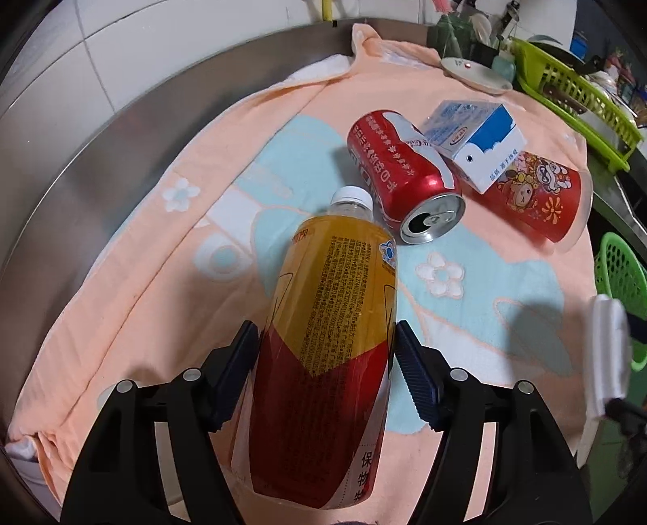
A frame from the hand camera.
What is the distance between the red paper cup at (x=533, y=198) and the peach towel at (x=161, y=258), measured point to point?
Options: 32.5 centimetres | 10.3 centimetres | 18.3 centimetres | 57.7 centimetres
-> 32.5 centimetres
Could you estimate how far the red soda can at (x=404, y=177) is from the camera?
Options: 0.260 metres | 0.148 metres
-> 0.148 metres
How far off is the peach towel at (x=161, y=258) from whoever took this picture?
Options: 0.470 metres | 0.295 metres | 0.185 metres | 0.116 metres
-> 0.185 metres
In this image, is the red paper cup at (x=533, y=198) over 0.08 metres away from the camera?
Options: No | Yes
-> Yes
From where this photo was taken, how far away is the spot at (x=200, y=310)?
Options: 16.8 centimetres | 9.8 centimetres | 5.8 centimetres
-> 16.8 centimetres
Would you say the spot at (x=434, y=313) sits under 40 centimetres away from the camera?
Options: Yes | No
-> Yes
